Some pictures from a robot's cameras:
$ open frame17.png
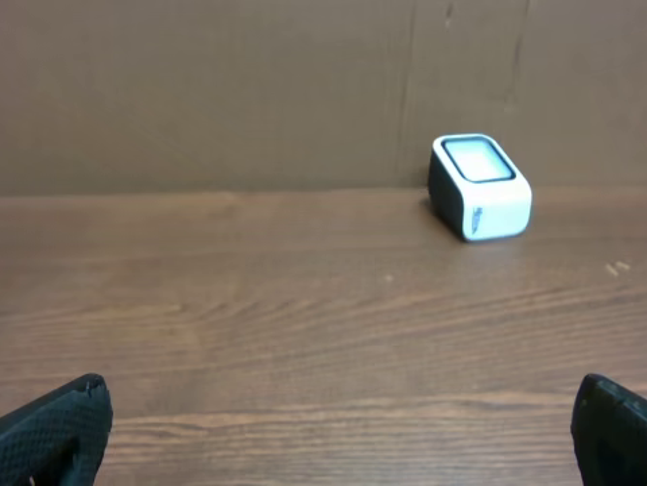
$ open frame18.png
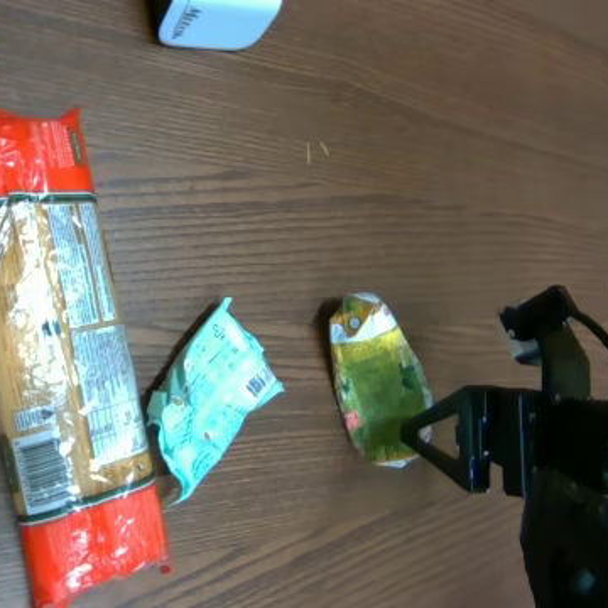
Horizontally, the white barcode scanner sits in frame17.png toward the right.
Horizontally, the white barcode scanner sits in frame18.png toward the left.
